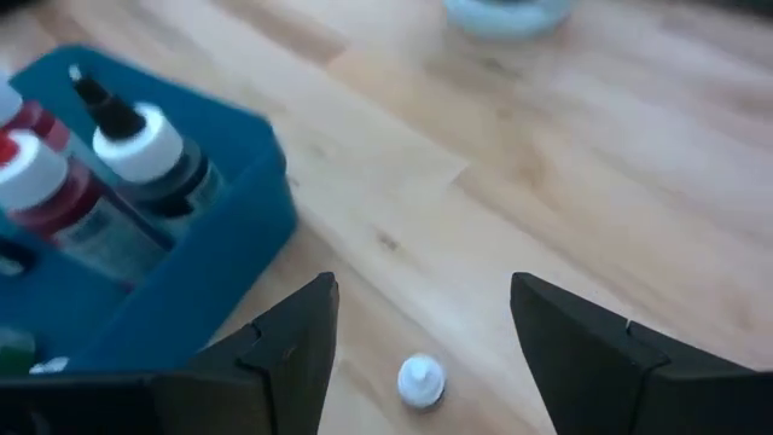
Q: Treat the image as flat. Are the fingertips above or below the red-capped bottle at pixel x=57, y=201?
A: below
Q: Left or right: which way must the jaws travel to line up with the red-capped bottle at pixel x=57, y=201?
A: left
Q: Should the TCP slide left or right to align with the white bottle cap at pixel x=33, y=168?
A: left
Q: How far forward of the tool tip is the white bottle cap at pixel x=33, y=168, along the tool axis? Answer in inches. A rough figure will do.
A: around 2 in
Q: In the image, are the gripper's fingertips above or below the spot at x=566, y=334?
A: above
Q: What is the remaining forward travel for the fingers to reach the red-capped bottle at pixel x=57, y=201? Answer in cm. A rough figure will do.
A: around 5 cm
